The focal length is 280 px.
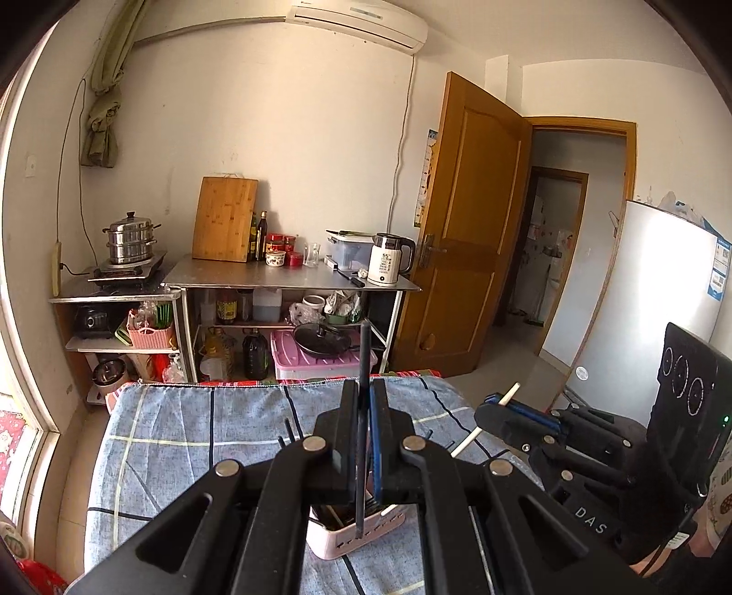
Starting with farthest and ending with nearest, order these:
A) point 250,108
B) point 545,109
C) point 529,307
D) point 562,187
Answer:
point 529,307, point 562,187, point 545,109, point 250,108

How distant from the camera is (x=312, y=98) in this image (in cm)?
120.1

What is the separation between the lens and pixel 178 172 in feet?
3.631

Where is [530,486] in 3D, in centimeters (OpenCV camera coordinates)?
(4.6, 4.7, 5.6)

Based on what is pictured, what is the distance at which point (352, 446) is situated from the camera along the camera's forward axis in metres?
0.079

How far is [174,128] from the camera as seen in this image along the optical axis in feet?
3.233

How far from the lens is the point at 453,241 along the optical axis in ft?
4.916

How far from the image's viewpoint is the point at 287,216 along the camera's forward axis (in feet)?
4.753

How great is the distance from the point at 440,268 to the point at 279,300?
0.914 meters

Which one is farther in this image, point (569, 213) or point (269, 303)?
point (569, 213)

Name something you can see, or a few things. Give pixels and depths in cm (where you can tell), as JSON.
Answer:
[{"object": "slim white chopstick", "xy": [469, 440]}, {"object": "caddy", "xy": [331, 542], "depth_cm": 24.1}, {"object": "thin black chopstick", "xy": [363, 403]}]

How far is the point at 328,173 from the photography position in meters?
1.428

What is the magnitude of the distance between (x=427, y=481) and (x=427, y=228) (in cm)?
146.4

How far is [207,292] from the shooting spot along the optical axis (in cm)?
129.3

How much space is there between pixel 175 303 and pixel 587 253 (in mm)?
3196

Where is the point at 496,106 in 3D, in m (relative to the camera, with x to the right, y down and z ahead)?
(0.810, -1.254, 1.202)

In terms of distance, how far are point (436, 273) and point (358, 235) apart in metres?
0.487

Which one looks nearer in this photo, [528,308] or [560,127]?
[560,127]
